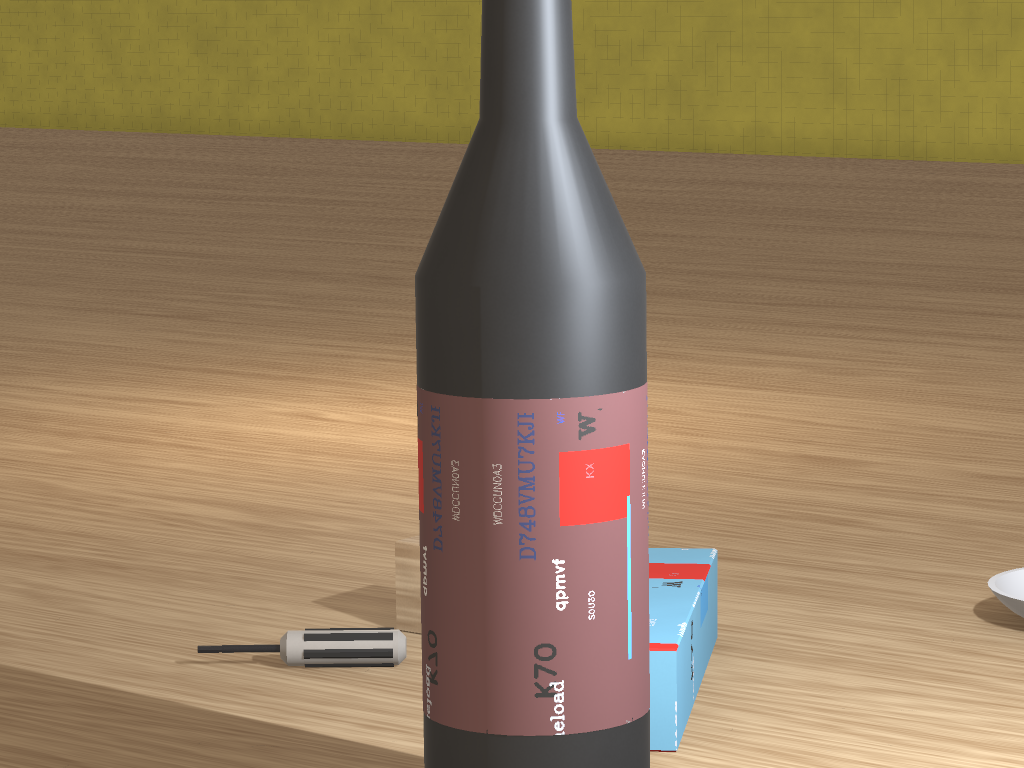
Relative to the camera, the screwdriver at (331, 647) sits at a depth of 4 ft.
Of point (579, 299) and point (658, 61), the one farther from the camera is point (658, 61).
From the lens, point (614, 122) is about 14 ft away.
